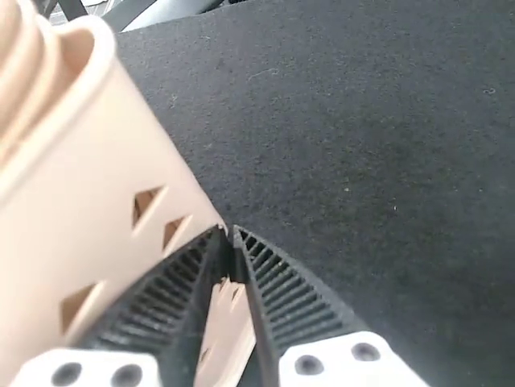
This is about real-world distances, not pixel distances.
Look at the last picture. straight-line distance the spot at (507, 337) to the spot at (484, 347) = 11 millimetres
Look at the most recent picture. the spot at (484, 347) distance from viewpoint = 163 millimetres
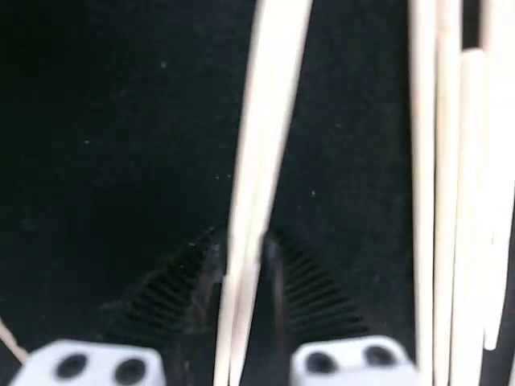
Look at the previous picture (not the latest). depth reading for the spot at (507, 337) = 162 millimetres
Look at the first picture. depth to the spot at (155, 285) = 98 millimetres
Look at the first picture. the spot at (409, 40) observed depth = 260 millimetres
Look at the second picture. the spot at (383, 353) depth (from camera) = 76 millimetres
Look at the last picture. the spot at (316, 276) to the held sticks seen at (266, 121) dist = 45 millimetres
